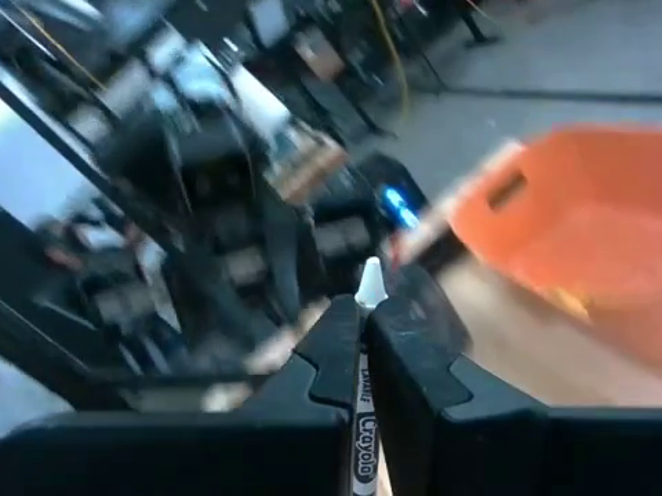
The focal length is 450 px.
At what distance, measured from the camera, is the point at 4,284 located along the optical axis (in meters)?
3.074

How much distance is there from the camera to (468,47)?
4.324m

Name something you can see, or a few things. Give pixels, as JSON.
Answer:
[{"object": "white crayon", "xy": [367, 287]}]

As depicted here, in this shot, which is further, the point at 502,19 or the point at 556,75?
the point at 502,19

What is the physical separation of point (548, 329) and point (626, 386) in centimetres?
10.4

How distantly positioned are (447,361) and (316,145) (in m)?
1.786

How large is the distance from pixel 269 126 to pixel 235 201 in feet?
4.960

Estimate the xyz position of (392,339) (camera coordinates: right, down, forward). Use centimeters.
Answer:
(1.1, 1.7, 8.2)

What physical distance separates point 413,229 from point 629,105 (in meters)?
1.881

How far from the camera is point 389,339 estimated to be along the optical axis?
82 millimetres

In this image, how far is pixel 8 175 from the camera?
3.371 meters

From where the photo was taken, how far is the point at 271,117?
171.7 cm

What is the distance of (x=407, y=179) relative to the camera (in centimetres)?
207.4

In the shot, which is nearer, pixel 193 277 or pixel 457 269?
pixel 193 277

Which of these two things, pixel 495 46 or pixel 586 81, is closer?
pixel 586 81

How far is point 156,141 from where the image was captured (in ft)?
0.978

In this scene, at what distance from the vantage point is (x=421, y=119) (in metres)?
3.809

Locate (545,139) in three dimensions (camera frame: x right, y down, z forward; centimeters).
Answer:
(25.8, -13.0, 53.6)
